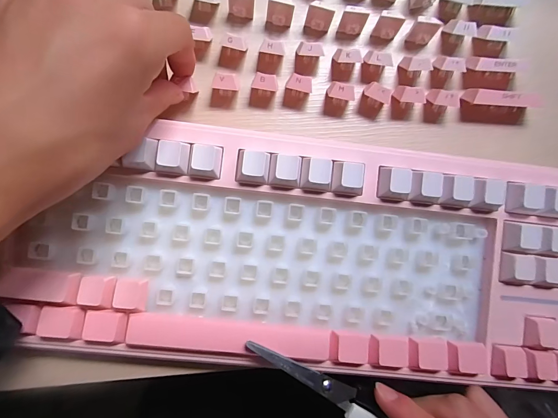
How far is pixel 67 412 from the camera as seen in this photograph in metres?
0.902

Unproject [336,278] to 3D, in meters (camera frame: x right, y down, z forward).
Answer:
(0.034, 0.042, 0.192)

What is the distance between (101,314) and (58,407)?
103.9cm

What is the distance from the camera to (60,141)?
0.376 feet

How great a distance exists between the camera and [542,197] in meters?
0.189

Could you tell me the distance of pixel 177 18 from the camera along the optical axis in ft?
0.513

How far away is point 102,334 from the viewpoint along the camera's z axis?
6.66 inches

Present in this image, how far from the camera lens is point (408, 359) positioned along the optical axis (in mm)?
186

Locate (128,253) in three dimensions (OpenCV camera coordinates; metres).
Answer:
(-0.088, 0.026, 0.182)

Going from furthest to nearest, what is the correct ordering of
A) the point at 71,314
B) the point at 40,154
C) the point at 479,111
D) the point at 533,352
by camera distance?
the point at 479,111 → the point at 533,352 → the point at 71,314 → the point at 40,154

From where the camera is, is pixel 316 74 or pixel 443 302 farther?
pixel 316 74

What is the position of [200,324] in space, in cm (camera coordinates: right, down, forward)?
(-4.6, 6.8, 18.5)

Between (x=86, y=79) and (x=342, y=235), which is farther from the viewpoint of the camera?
(x=342, y=235)

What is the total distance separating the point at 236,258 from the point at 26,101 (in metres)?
0.123

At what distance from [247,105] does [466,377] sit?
0.222 metres

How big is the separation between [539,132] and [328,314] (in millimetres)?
207

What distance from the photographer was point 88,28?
0.116 m

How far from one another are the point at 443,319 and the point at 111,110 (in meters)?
0.218

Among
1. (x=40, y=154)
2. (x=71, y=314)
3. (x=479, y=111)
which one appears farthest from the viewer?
(x=479, y=111)

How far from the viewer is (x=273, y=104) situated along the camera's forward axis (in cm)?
22.2

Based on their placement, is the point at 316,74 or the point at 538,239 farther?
the point at 316,74

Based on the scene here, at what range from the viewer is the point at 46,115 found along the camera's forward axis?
0.110 meters

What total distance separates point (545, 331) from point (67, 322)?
0.278m
